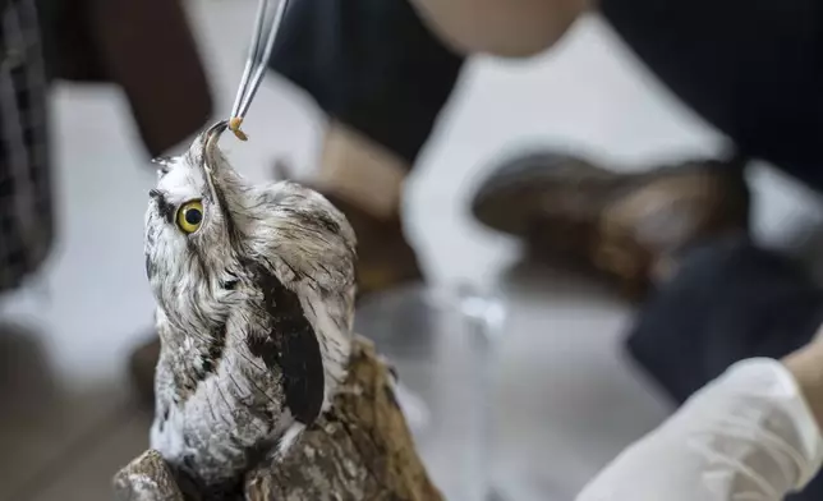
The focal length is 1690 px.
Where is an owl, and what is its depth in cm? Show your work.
Position in the image: (242, 313)
Edges: (226, 124), (234, 487)
Span in the image = √((234 - 226)² + (487 - 124)²) = 363 px
Real span ≈ 21.0 cm
Distance = focal length × real span / span in the image = 1690 × 21.0 / 363 = 97.8 cm
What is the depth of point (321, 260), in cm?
98.2
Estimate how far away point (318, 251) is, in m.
0.98
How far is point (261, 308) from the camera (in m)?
0.97
